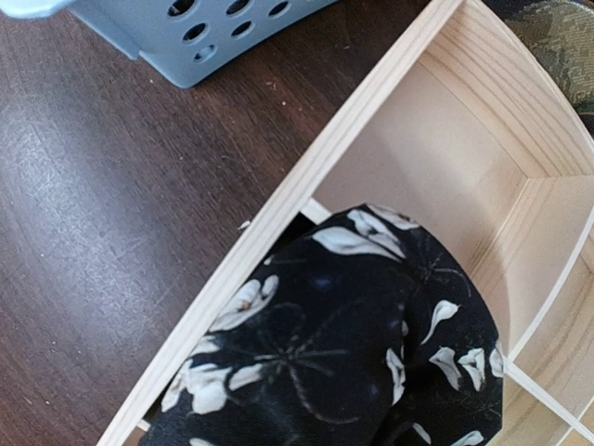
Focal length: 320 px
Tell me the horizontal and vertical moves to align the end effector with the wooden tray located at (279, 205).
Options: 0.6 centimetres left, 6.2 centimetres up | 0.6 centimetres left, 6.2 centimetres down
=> 0.6 centimetres left, 6.2 centimetres up
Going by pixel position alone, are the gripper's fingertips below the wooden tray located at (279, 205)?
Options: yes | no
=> yes
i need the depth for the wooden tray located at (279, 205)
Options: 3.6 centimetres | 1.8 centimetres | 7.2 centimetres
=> 7.2 centimetres
